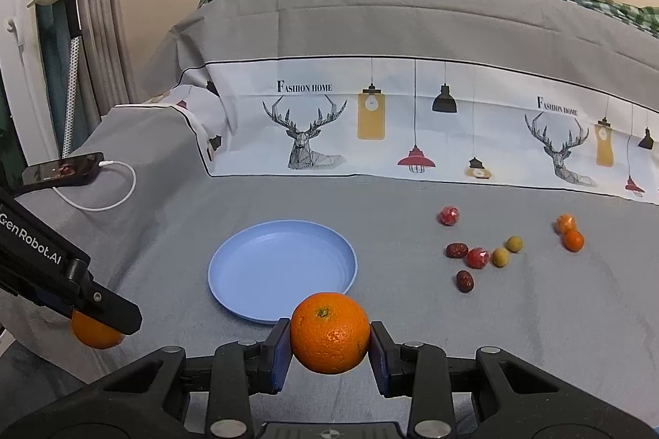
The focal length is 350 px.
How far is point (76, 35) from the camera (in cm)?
57.9
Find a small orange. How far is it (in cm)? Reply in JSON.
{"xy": [573, 240], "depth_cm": 48.3}
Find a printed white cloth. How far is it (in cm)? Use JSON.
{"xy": [427, 131], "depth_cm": 73.1}
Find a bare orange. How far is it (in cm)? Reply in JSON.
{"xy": [330, 333], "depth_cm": 12.4}
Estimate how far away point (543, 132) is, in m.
0.69
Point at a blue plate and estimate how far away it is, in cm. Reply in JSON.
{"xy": [242, 261], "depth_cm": 48.5}
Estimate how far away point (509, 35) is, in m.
0.61
